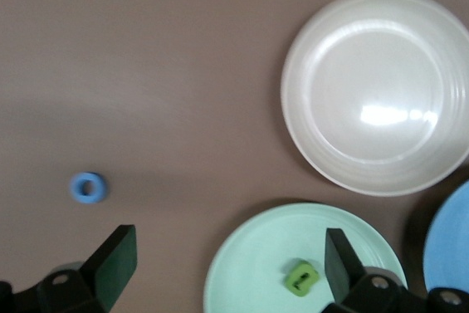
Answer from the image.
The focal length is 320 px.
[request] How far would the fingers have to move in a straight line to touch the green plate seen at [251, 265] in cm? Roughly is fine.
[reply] 17
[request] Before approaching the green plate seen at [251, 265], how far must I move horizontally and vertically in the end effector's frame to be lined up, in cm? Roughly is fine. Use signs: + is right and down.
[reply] 1, 9
